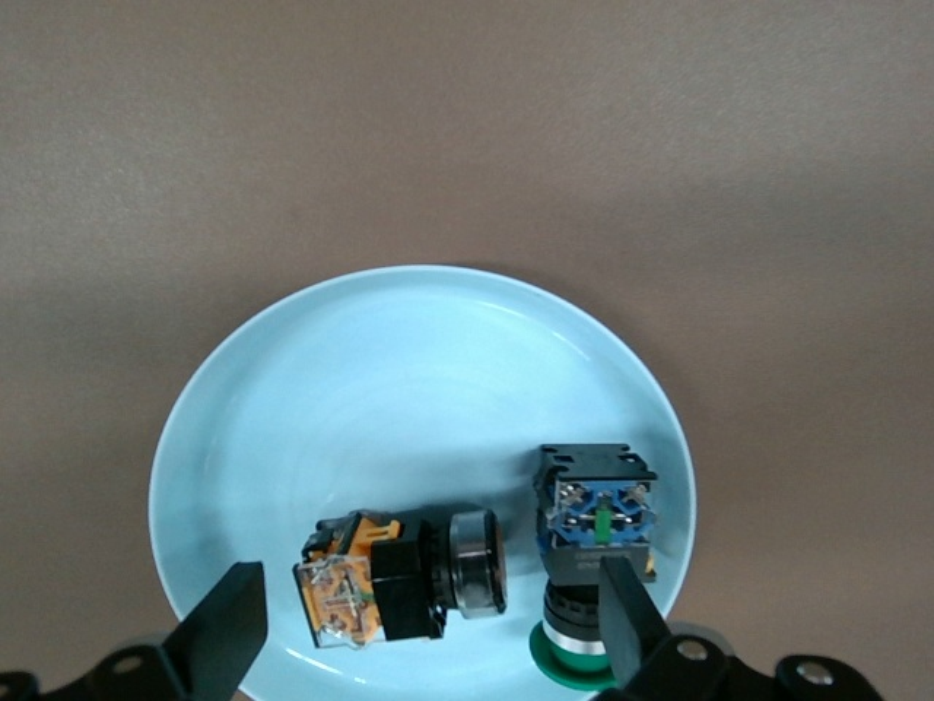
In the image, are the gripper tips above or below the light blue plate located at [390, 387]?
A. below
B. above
A
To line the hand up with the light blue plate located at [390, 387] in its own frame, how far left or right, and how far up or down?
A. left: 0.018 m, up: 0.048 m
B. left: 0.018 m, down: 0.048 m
A
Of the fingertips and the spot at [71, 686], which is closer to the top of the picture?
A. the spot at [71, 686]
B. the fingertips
B
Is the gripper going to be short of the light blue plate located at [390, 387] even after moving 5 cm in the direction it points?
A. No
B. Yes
A
